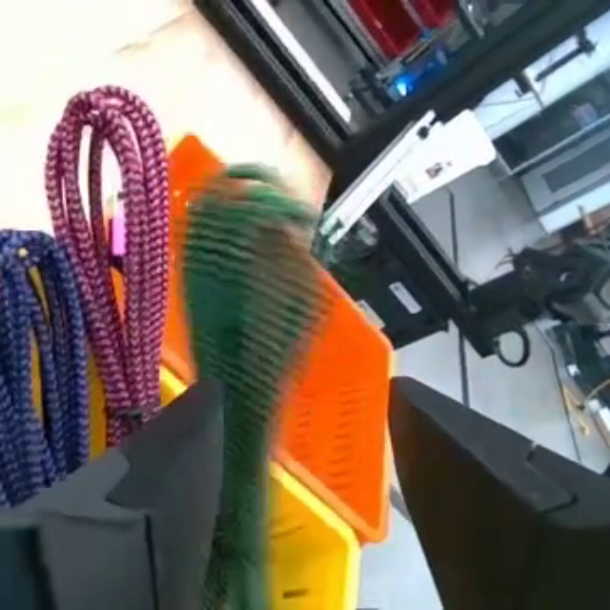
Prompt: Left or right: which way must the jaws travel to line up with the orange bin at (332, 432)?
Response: Right

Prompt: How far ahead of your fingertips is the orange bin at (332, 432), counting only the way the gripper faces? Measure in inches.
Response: Approx. 5.2in

